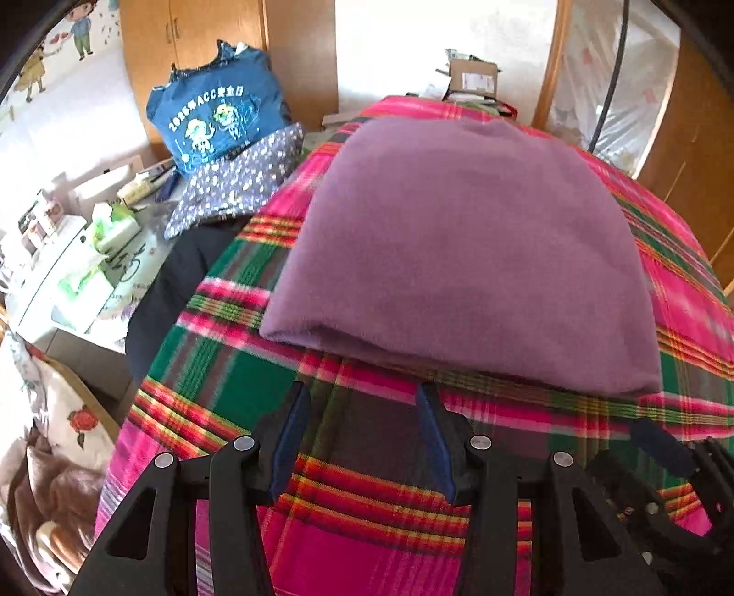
Given the purple garment at (x=459, y=257) and pixel (x=175, y=488), the farther one from the lens is the purple garment at (x=459, y=257).
The nearer to the camera, of the plaid bedspread at (x=376, y=504) and pixel (x=517, y=393), is the plaid bedspread at (x=376, y=504).
Between pixel (x=554, y=332) and pixel (x=536, y=222), the object deeper in the scene is pixel (x=536, y=222).
Looking at pixel (x=487, y=258) and pixel (x=462, y=509), what sits nearer the lens is pixel (x=462, y=509).
Taking depth into account, the plaid bedspread at (x=376, y=504) and pixel (x=175, y=488) are 3.2 inches apart.
The real-world distance between the purple garment at (x=459, y=257) and pixel (x=543, y=272) is approximately 1.9 inches.
